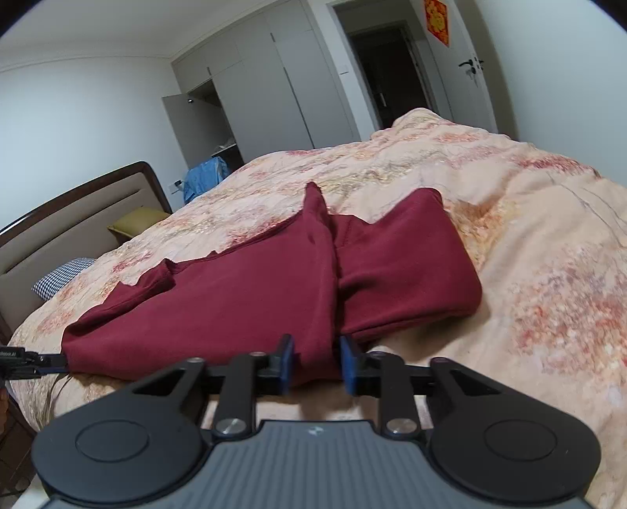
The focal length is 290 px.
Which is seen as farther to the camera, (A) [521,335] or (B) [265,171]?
(B) [265,171]

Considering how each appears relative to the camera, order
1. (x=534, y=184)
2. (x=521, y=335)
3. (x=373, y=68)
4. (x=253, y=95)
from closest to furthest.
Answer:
(x=521, y=335) < (x=534, y=184) < (x=253, y=95) < (x=373, y=68)

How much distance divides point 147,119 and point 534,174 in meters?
3.239

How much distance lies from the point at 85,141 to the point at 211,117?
1.918 m

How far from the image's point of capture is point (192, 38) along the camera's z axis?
2360 millimetres

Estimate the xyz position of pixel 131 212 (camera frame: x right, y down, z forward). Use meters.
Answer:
(-1.388, -0.452, 1.837)

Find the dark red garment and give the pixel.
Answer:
[243, 297]

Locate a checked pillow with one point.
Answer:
(59,274)

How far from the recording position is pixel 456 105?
7.107ft

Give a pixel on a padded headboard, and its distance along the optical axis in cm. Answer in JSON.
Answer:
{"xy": [70, 222], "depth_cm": 140.0}

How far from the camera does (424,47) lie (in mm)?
2836

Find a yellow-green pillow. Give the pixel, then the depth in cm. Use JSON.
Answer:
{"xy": [136, 222], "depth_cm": 175.7}

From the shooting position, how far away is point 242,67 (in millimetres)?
2512

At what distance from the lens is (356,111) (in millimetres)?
2558

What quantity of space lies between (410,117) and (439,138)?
0.667m

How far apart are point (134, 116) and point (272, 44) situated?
1.613m

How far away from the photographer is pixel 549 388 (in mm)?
96

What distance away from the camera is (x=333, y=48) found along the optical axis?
2.255 meters

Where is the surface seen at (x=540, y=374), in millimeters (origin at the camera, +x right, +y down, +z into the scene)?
(113, 52, 106)

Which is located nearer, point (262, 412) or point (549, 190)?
point (262, 412)

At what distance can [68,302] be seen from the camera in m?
0.617

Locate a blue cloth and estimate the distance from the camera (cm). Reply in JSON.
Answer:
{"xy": [206, 175], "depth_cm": 271.1}
